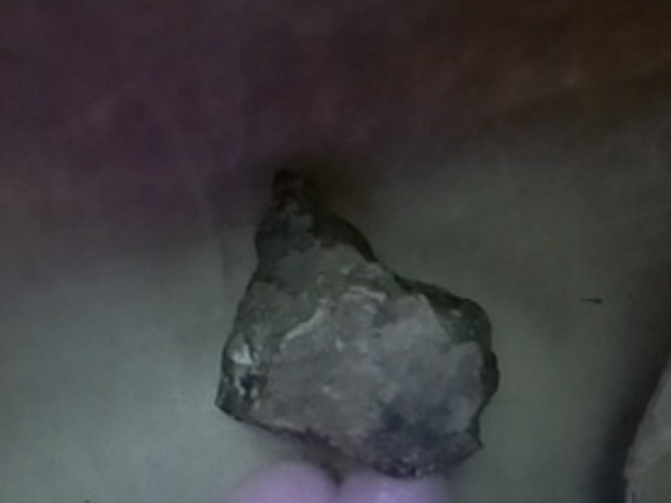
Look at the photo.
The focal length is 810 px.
Q1. Where in the image do you see any rock, and how far from the camera (in inches)?
A1. <356, 368>, 4 in

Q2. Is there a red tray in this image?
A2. no

